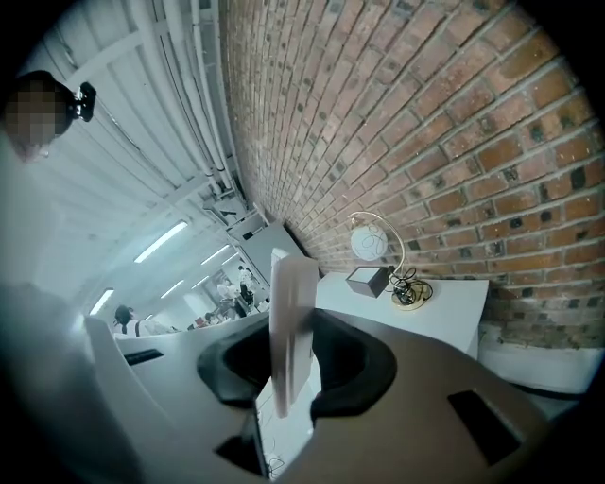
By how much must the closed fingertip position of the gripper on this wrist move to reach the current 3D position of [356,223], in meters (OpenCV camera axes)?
(0.210, -0.111, 0.393)

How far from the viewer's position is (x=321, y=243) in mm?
1162

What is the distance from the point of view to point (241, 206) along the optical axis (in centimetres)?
297.5

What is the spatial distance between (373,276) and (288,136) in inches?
32.53

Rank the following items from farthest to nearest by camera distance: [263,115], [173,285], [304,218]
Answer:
[173,285], [304,218], [263,115]

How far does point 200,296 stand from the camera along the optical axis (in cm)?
364.5

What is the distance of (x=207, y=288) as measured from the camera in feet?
12.31

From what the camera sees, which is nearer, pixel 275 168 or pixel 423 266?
pixel 423 266

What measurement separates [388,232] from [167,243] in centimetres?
411.9

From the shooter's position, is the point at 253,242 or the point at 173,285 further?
the point at 173,285

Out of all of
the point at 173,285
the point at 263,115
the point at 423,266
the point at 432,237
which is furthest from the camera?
the point at 173,285

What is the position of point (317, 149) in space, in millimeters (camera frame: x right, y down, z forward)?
(71, -398, 571)

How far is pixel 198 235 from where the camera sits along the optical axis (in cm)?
345.2

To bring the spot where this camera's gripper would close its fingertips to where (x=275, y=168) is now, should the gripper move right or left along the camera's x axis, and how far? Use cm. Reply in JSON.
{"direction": "left", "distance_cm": 18.5}

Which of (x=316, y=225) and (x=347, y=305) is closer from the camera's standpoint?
(x=347, y=305)

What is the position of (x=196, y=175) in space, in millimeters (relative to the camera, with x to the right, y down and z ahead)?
(-1640, -1004, 1833)

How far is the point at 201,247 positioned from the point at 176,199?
240.8cm

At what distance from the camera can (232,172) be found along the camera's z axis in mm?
2121

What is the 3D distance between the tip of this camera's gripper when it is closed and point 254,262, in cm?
139.0

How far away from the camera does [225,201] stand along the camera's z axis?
247.5cm

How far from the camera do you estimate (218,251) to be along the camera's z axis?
13.243 feet

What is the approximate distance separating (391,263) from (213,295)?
15.392 ft

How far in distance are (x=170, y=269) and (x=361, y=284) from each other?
506.2 cm

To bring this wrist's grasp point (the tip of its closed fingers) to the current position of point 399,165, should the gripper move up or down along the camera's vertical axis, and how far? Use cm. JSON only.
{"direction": "up", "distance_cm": 27.0}

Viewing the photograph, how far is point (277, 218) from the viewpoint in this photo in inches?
72.02

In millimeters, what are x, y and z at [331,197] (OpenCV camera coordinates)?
(155, -217, 707)

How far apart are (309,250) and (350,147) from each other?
116.7cm
